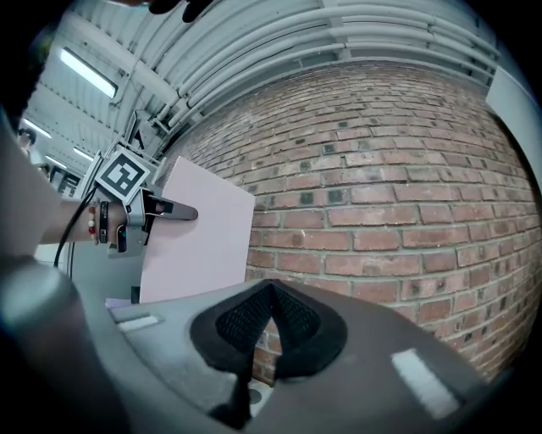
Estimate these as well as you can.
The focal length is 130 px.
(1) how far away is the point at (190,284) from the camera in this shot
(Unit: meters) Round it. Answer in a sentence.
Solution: From where the picture was taken, the point at (190,284) is about 0.22 meters away.
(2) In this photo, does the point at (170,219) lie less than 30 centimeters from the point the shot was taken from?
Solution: yes
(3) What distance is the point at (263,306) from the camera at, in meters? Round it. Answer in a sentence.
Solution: In this image, the depth of the point at (263,306) is roughly 0.09 meters.
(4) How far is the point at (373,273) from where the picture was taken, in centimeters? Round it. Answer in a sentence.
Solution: Relative to the camera, the point at (373,273) sits at a depth of 23 centimeters.
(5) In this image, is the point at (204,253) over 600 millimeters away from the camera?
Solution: no
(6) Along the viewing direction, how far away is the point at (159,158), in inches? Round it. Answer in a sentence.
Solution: From the lens, the point at (159,158) is about 71 inches away.
